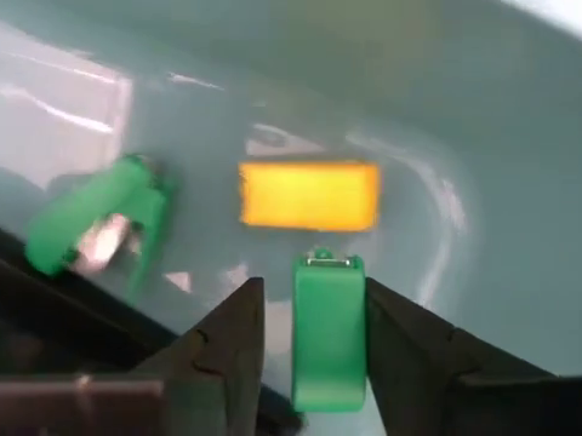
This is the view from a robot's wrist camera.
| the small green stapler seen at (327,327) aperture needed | 17 millimetres |
